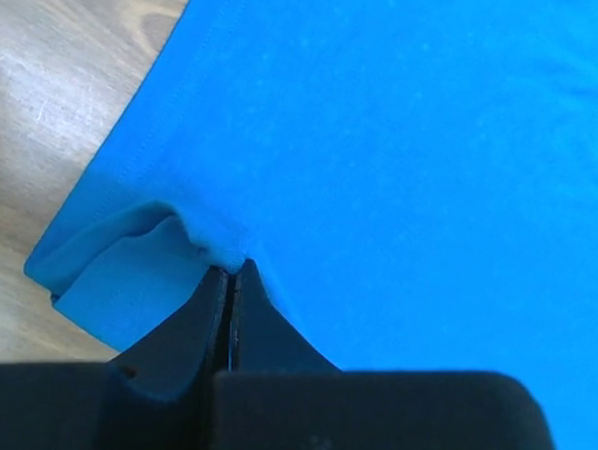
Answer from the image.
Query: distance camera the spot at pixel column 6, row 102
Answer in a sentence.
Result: The spot at pixel column 6, row 102 has a depth from the camera of 19.3 centimeters.
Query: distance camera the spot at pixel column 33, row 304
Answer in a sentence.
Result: The spot at pixel column 33, row 304 has a depth from the camera of 20.2 centimeters.
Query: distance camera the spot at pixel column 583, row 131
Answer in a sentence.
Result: The spot at pixel column 583, row 131 has a depth from the camera of 28.8 centimeters.
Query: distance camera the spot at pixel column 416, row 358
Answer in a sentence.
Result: The spot at pixel column 416, row 358 has a depth from the camera of 26.4 centimeters.
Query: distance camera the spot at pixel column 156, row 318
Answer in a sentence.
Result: The spot at pixel column 156, row 318 has a depth from the camera of 21.6 centimeters.
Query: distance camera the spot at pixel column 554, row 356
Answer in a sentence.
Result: The spot at pixel column 554, row 356 has a depth from the camera of 29.3 centimeters.
